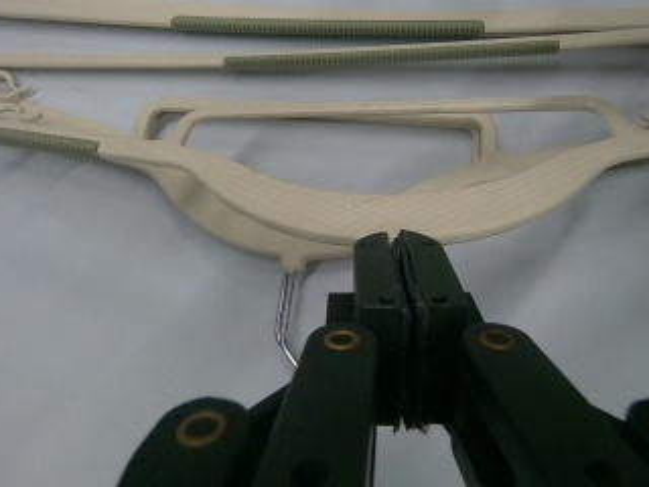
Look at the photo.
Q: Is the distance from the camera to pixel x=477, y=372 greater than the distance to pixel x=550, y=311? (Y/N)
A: N.
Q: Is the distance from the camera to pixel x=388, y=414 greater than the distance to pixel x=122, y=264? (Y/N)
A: N.
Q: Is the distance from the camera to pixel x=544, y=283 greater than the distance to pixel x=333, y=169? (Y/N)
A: N.
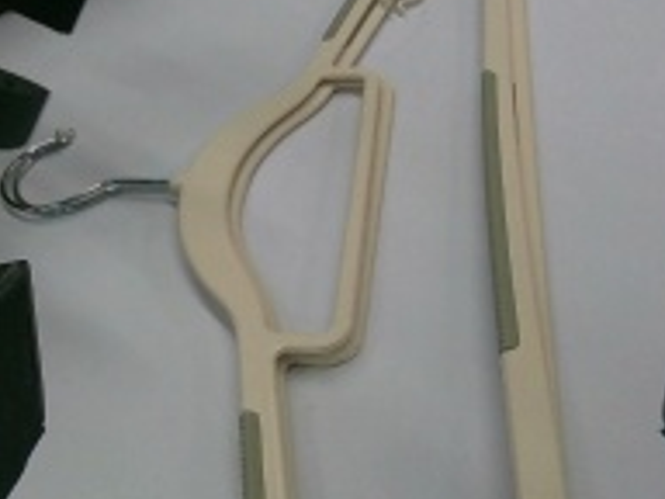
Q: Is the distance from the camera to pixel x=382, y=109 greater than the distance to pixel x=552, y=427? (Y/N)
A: Y.
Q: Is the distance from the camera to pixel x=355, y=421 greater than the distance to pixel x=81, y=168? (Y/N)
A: N.
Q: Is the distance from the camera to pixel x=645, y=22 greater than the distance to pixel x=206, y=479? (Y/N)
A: Y.
